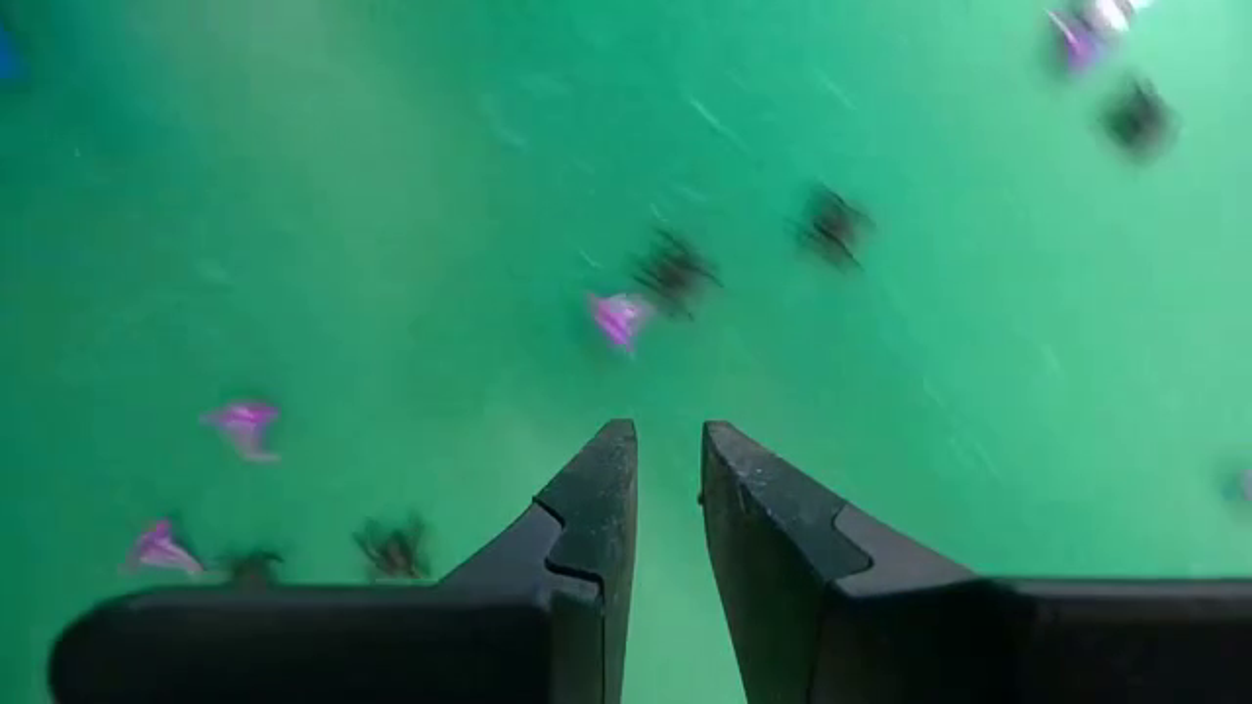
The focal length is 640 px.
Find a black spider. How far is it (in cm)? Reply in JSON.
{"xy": [675, 270], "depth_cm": 25.5}
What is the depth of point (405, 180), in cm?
24.1
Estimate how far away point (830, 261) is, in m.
0.262
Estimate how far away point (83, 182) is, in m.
0.229
